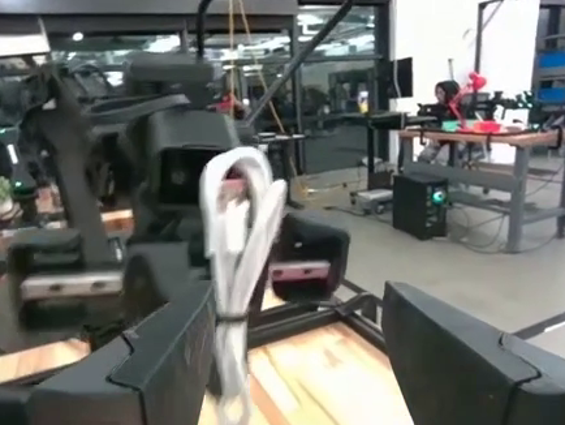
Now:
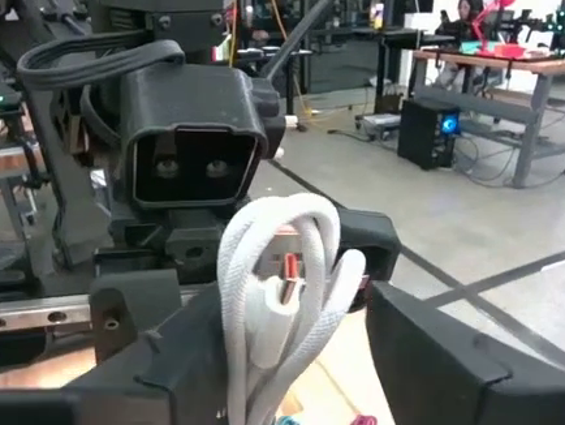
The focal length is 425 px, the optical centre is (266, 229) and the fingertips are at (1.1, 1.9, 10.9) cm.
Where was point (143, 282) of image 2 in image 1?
[162, 251]
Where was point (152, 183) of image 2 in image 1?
[169, 188]
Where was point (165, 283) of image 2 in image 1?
[177, 253]
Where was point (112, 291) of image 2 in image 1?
[140, 258]
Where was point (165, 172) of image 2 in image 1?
[178, 180]
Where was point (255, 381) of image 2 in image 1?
[231, 268]
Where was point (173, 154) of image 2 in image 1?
[182, 167]
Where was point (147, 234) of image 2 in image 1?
[164, 226]
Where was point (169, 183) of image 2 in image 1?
[180, 189]
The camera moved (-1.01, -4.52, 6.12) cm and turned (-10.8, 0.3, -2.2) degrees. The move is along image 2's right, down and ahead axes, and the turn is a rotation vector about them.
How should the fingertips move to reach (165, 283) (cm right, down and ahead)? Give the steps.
Same point in image 1: (177, 253)
Lens distortion: small
Corrected for the turn = (177, 253) rotated by (10.8, -0.3, 2.2) degrees = (175, 169)
Parallax in y = 169 − 283 = -114 px
Pixels from centre = 169 − 229 = -60 px
Depth = (focal length × move down − pixels from centre × move ahead) / parallax = (425 × (-4.52) − (-60) × 6.12) / (-114) = (-1921 − (-367.2)) / (-114) = -1553.8 / (-114) = 13.6 cm
Right of the camera = (x − centre x) × depth / focal length = (165 − 266) × 13.6 / 425 = -3.2 cm
Down from the camera = (y − centre y) × depth / focal length = (283 − 229) × 13.6 / 425 = 1.7 cm
Offset = (right, down, depth) − fingertips = (-3.2, 1.7, 13.6) − (1.1, 1.9, 10.9) = (-4.3, -0.2, 2.7) cm
Between the fingers? no
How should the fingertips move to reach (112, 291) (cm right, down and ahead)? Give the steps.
Same point in image 1: (140, 258)
Lens distortion: small
Corrected for the turn = (140, 258) rotated by (10.8, -0.3, 2.2) degrees = (137, 173)
Parallax in y = 173 − 291 = -118 px
Pixels from centre = 173 − 229 = -56 px
Depth = (focal length × move down − pixels from centre × move ahead) / parallax = (425 × (-4.52) − (-56) × 6.12) / (-118) = (-1921 − (-342.72)) / (-118) = -1578.28 / (-118) = 13.4 cm
Right of the camera = (x − centre x) × depth / focal length = (112 − 266) × 13.4 / 425 = -4.9 cm
Down from the camera = (y − centre y) × depth / focal length = (291 − 229) × 13.4 / 425 = 2.0 cm
Offset = (right, down, depth) − fingertips = (-4.9, 2.0, 13.4) − (1.1, 1.9, 10.9) = (-6.0, 0.1, 2.5) cm
Between the fingers? no
